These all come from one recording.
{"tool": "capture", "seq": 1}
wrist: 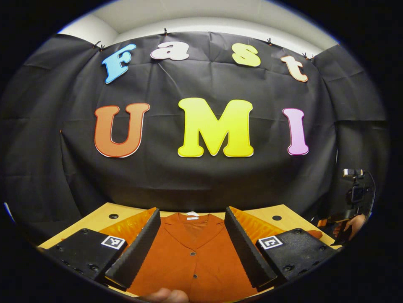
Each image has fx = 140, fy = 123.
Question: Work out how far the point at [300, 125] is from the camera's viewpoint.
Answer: Approx. 57.6 cm

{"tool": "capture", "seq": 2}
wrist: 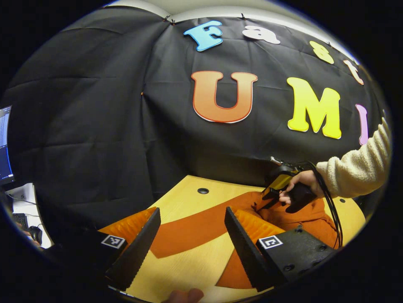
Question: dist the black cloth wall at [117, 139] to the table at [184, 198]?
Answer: Approx. 44.2 cm

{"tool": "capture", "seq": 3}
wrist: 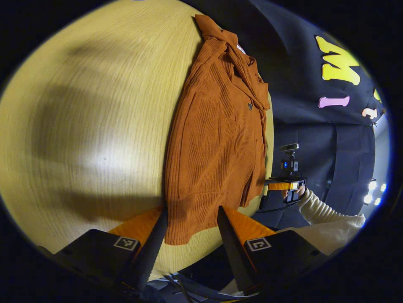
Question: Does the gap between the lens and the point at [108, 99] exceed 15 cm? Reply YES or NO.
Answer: NO

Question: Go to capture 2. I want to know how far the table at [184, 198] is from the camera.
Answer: Approx. 48.1 cm

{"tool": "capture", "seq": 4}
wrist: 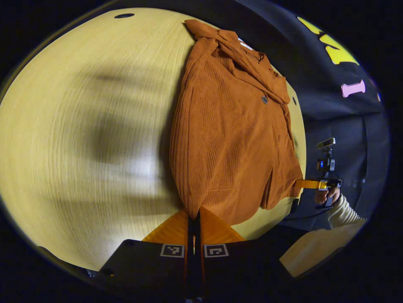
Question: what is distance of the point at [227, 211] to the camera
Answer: Approx. 17.7 cm

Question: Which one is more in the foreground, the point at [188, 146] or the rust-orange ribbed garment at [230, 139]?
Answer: The point at [188, 146]

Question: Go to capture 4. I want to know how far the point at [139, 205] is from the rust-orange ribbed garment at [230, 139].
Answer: Approx. 15.1 cm

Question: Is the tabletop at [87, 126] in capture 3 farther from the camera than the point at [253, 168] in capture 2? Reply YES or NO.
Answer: NO

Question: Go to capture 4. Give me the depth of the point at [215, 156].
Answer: Approx. 16.0 cm

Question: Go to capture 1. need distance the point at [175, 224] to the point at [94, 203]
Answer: Approx. 55.0 cm

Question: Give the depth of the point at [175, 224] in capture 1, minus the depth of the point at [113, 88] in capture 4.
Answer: 37.2 cm

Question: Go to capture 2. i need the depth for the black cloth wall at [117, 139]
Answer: Approx. 55.5 cm

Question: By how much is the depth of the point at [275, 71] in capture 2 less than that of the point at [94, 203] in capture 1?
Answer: 11.1 cm

